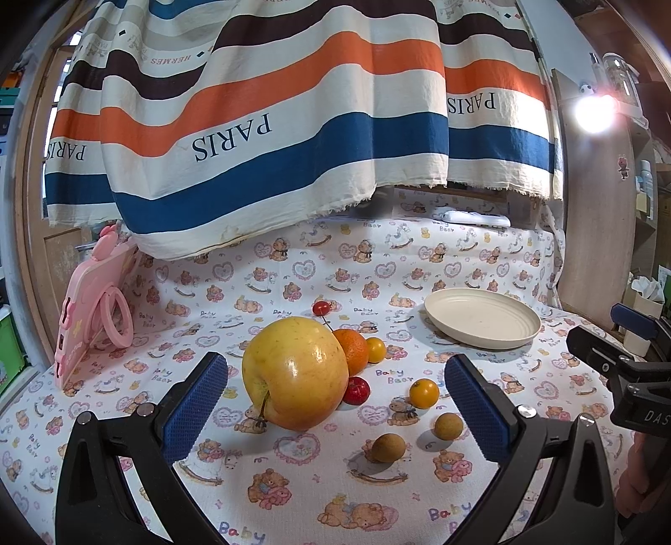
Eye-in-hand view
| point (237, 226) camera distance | 13 in |
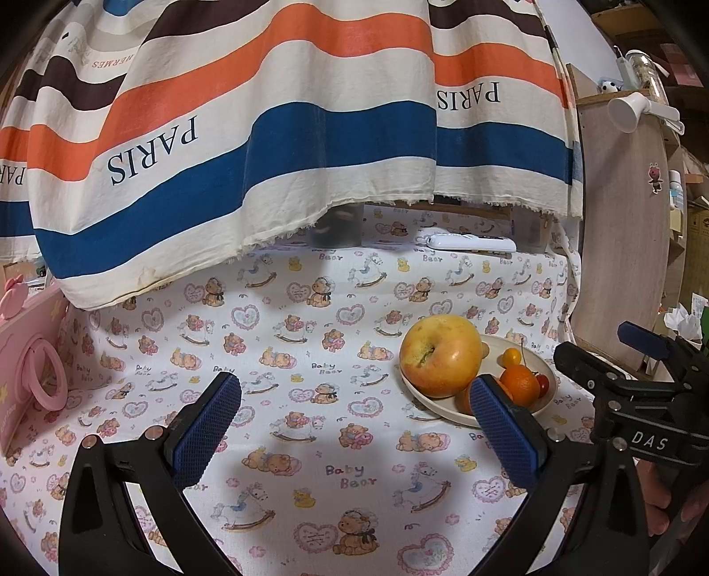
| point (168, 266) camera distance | 9 in |
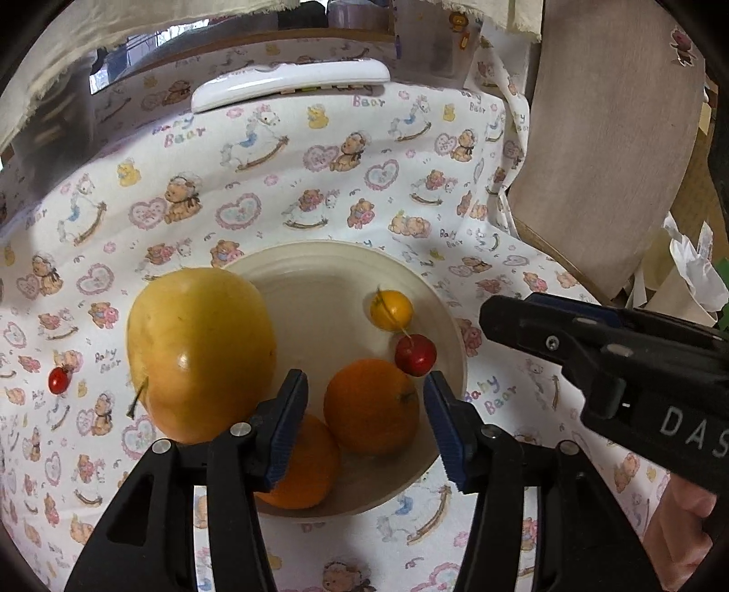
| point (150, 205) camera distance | 5 in |
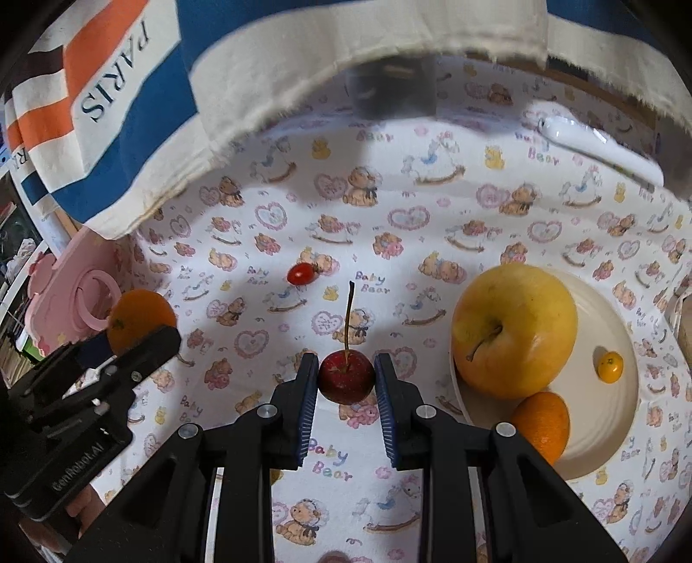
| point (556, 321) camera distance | 4 in |
